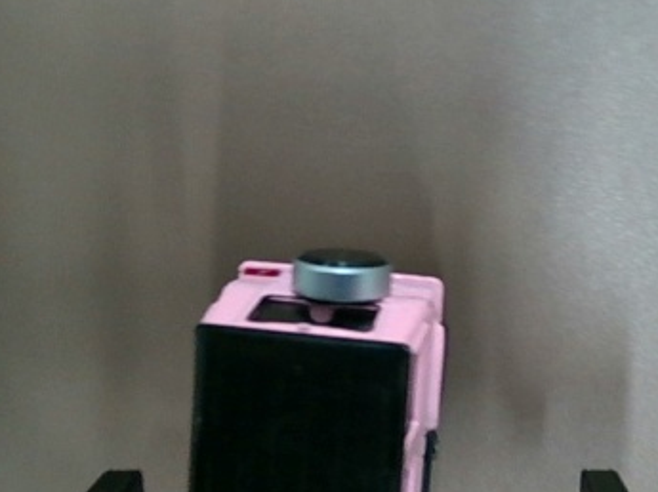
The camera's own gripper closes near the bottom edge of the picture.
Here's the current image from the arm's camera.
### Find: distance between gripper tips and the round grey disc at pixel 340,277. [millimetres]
52 mm.

